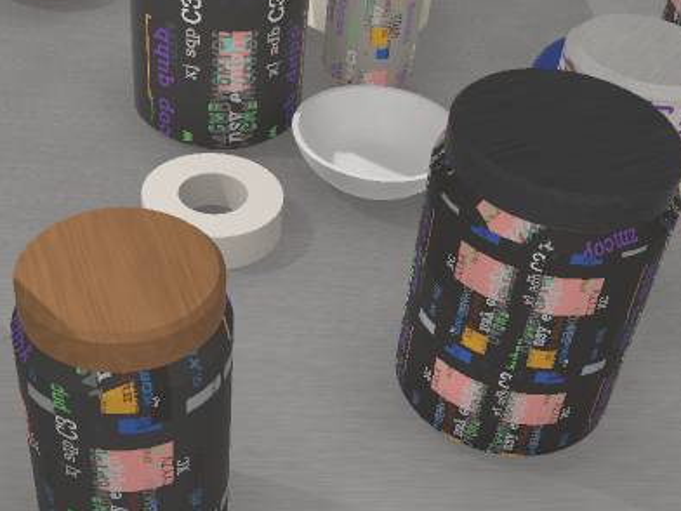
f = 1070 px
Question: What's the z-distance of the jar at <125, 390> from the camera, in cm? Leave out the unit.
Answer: 29.3

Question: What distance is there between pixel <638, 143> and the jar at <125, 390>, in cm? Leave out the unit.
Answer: 18.9

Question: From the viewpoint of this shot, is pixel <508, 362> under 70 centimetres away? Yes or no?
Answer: Yes

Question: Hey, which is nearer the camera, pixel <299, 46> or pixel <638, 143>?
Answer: pixel <638, 143>

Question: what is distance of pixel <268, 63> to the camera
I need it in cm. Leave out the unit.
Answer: 52.9

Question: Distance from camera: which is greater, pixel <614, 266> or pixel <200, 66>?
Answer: pixel <200, 66>

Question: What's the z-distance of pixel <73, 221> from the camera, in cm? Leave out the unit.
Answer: 31.8

